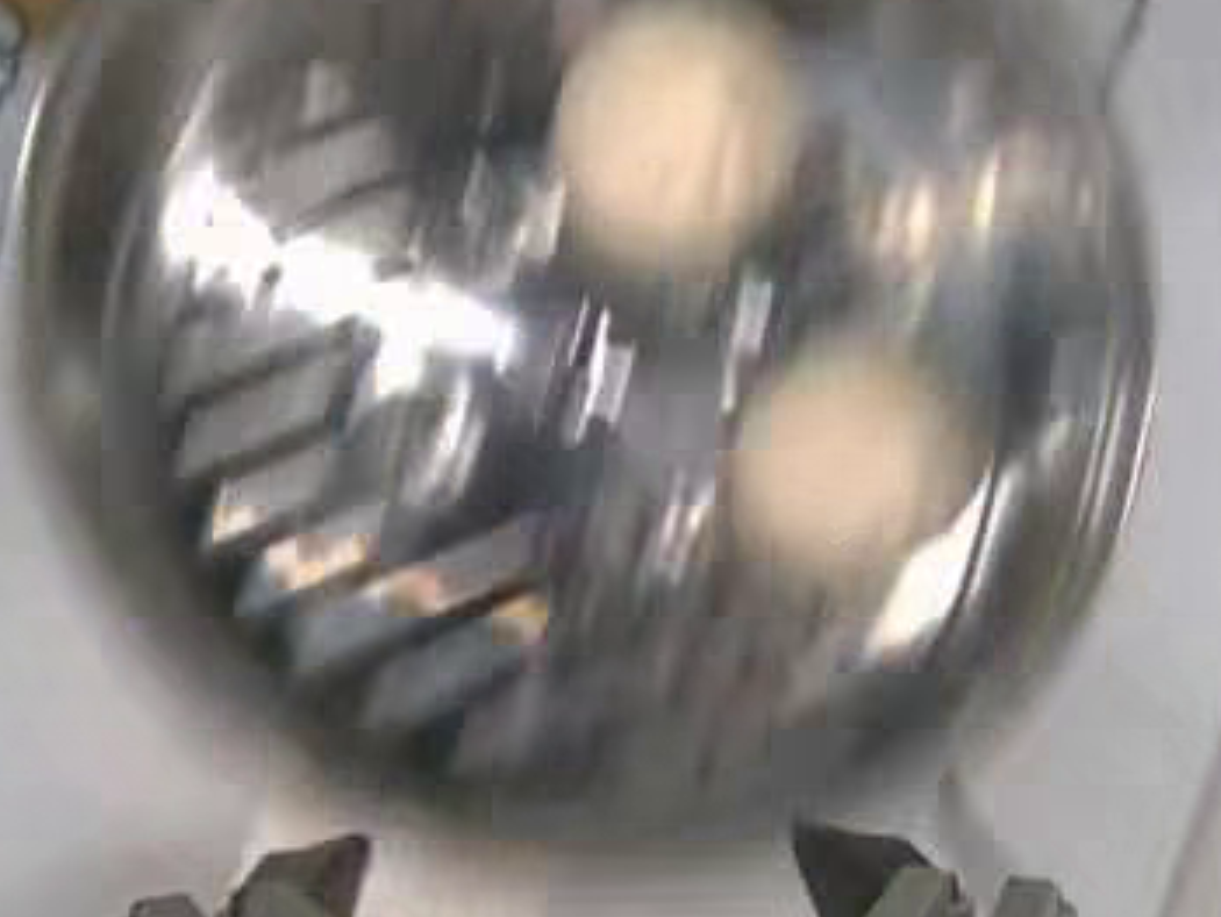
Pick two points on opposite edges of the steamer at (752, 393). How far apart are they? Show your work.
Actual span ≈ 28.8 cm
Edges: (29, 393), (1149, 393)
Apparent span = 1149 - 29 = 1120 px
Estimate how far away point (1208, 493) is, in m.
0.55
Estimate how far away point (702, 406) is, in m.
0.35
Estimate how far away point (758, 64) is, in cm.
32.0
